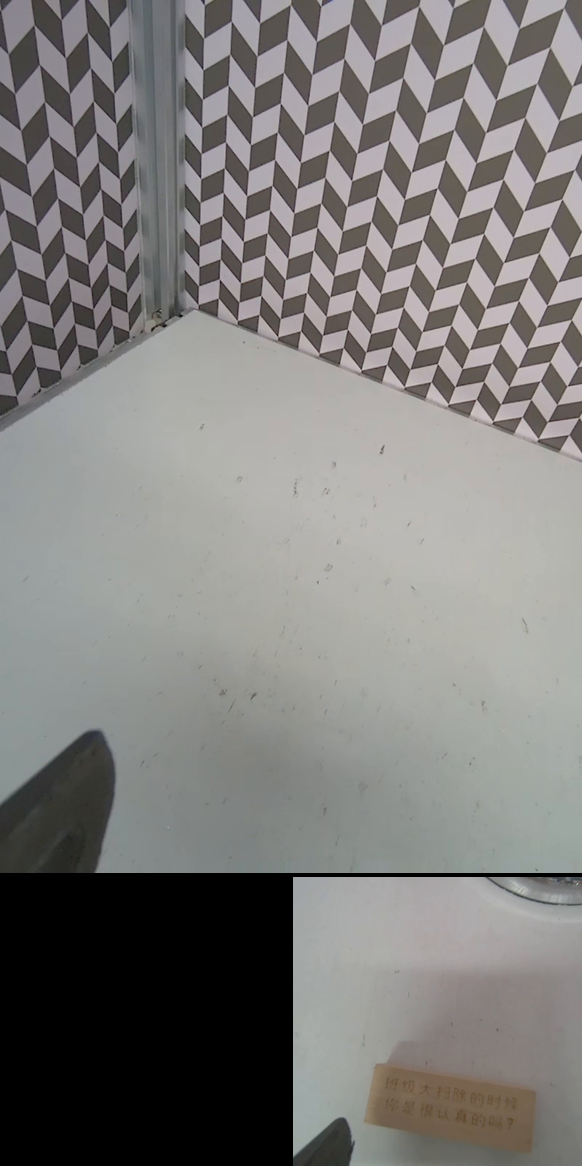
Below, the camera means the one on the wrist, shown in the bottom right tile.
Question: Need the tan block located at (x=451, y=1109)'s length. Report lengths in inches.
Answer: ~2.9 in.

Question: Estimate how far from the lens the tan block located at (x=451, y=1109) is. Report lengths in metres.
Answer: ~0.107 m.

